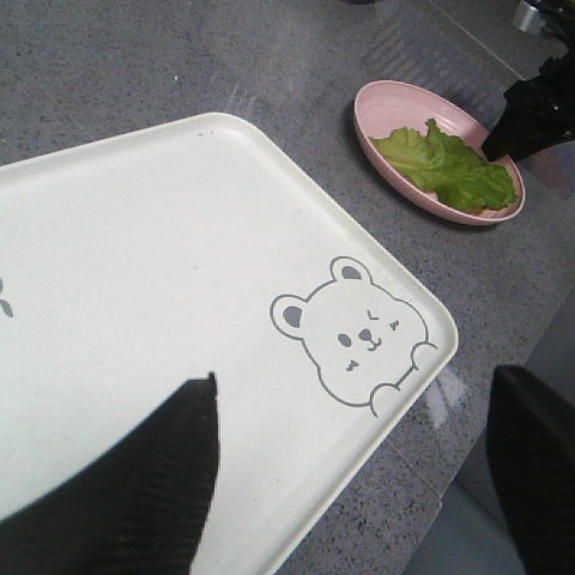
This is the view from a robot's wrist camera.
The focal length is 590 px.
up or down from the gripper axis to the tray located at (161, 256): Down.
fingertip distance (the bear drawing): 28.7 cm.
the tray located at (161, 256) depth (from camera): 37.5 cm.
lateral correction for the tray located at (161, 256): 11.4 cm left.
